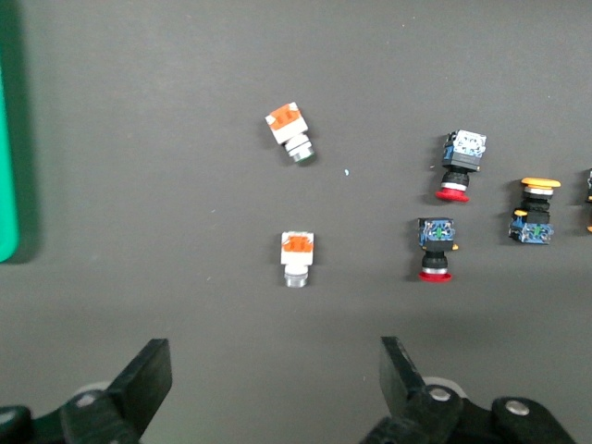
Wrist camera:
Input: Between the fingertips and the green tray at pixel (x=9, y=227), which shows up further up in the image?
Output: In the image, the green tray at pixel (x=9, y=227) appears further up.
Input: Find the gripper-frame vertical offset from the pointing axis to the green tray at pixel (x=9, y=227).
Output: Shift 3.9 cm up.
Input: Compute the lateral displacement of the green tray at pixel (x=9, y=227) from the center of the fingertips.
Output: 32.7 cm to the left, roughly.
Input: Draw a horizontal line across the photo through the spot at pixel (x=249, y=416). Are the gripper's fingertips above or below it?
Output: In the photo, the gripper's fingertips are above the spot at pixel (x=249, y=416).
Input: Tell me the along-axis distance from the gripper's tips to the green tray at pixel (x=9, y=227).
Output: About 25.4 cm along the axis.
